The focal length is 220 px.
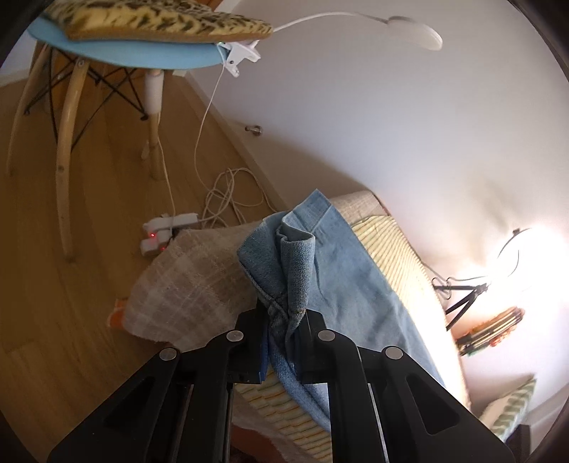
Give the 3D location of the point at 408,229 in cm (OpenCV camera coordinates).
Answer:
(38.2, -1.9, 59.5)

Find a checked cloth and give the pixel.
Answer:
(185, 285)

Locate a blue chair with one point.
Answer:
(135, 53)

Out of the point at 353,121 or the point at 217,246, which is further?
the point at 353,121

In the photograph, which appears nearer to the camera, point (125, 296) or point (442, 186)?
point (125, 296)

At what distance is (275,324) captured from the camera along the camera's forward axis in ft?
0.306

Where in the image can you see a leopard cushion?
(160, 21)

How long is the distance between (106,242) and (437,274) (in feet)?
3.014

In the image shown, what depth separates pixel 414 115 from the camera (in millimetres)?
468

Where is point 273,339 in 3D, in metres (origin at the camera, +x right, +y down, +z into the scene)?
(-0.004, 0.047, 0.092)

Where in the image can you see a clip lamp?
(412,30)

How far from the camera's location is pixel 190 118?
76.0 cm

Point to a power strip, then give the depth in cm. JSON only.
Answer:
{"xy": [166, 232], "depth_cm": 43.9}

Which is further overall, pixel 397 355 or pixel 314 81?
pixel 314 81

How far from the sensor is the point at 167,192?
542 millimetres

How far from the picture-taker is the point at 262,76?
65.8 cm

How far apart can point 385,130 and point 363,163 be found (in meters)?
0.125

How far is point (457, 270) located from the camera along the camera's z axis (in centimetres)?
52.9

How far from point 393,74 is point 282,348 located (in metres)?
0.705

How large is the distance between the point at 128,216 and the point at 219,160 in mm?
413

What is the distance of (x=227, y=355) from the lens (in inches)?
2.66

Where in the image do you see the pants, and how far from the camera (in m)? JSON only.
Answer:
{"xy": [294, 263], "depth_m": 0.096}

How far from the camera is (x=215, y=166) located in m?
0.719
